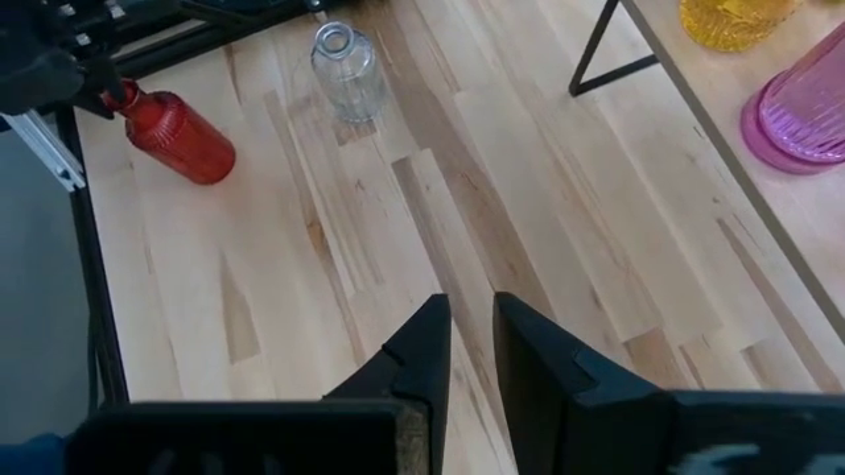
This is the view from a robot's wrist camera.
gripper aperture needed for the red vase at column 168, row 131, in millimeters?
57 mm

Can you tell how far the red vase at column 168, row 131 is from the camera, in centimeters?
36.9 cm

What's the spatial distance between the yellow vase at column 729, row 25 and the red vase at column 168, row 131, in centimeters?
43.2 cm

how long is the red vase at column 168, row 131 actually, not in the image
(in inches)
4.8 in

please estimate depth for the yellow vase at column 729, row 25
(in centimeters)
26.8 cm

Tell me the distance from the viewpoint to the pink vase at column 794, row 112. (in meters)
0.245 m

